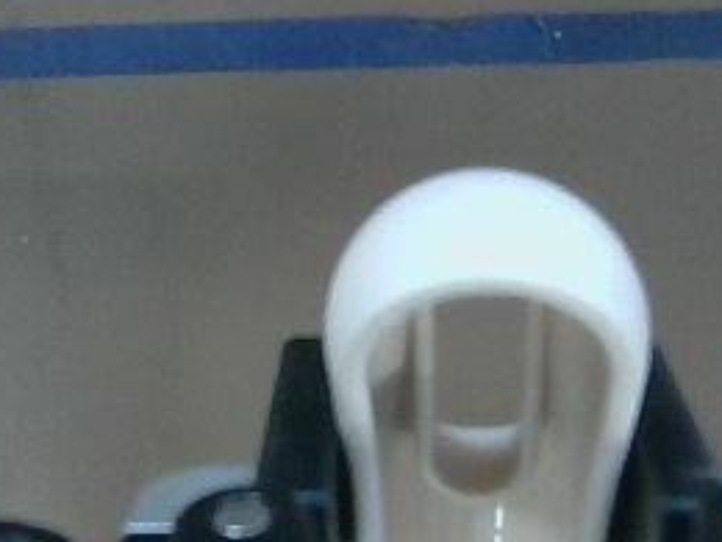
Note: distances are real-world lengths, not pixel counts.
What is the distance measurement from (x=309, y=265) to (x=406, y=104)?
0.04m

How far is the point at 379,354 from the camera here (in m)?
0.14

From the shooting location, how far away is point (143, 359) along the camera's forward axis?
266mm

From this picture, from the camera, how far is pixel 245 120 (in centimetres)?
24.4

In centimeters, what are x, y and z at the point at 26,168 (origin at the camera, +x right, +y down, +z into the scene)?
(-6.5, -2.0, 25.0)

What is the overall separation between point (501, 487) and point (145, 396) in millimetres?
127

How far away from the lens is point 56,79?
0.793 feet

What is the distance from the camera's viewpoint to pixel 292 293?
259mm

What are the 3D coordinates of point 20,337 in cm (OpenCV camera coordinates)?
(-6.9, 1.3, 26.5)

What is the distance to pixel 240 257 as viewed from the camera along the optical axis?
0.839ft

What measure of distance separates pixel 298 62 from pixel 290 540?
14.5cm

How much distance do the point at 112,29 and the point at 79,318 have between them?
61 millimetres

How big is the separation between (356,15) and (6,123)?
2.79 inches

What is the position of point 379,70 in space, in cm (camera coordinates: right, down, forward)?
(0.3, -3.7, 23.8)

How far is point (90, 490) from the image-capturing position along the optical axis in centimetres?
28.0

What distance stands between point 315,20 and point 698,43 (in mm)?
71

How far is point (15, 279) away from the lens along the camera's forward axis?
260 mm

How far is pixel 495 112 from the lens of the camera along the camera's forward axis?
0.24 meters
